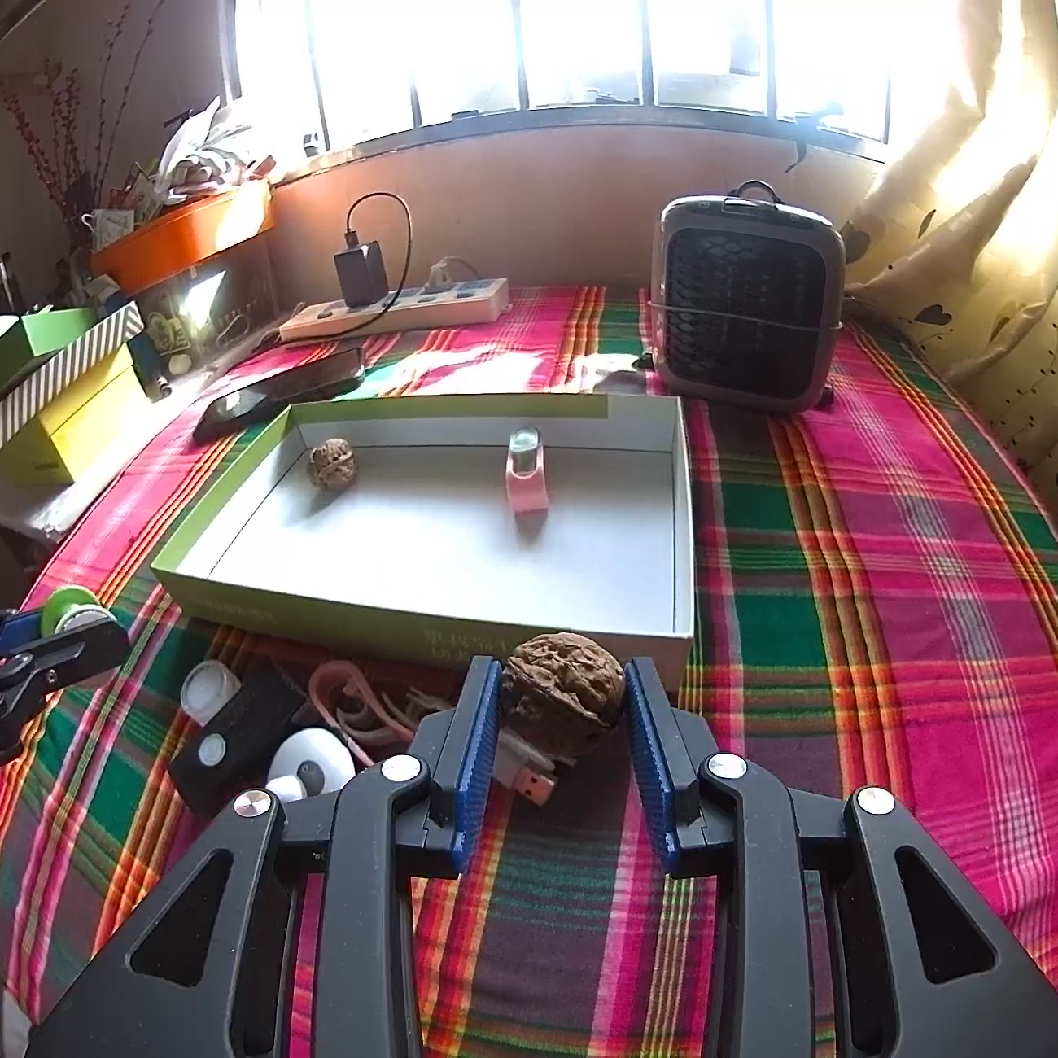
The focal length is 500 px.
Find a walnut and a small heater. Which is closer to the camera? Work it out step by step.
Walnut: pixel (562, 688), depth ≈ 10.7 cm
Small heater: pixel (748, 281), depth ≈ 24.2 cm
Comparison: 10.7 < 24.2
Closer to the camera: walnut
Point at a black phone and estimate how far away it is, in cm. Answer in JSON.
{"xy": [332, 376], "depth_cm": 36.4}
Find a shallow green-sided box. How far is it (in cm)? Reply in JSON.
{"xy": [413, 563], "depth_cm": 22.3}
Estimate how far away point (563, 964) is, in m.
0.109
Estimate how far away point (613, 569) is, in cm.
21.3
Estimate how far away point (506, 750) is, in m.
0.147
